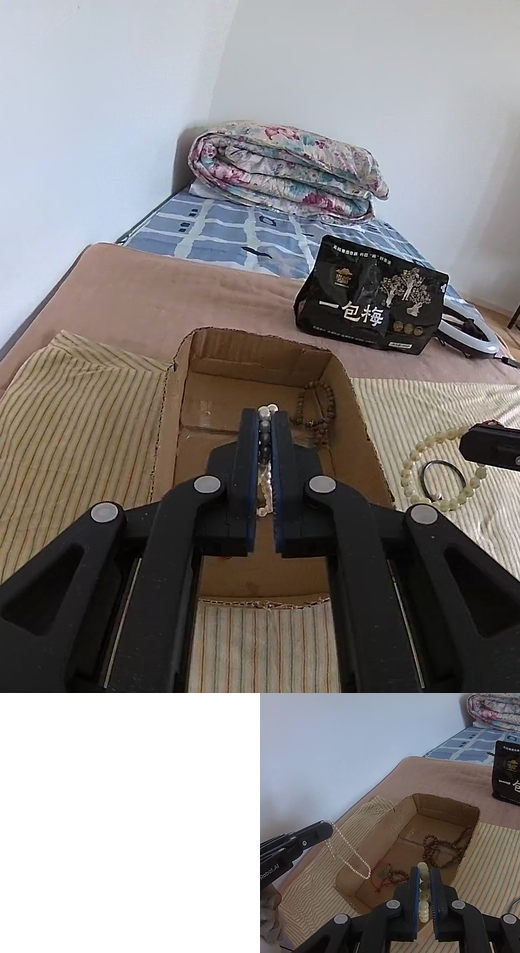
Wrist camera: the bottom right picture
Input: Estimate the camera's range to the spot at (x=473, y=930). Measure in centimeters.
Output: 5.4 centimeters.
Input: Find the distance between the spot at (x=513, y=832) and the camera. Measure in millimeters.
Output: 277 millimeters.
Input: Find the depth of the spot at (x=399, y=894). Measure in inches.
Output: 3.5 inches.
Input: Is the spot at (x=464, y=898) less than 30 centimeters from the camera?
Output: Yes.
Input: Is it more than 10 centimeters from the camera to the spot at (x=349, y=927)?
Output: No.
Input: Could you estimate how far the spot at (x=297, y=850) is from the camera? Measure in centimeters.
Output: 14.1 centimeters.
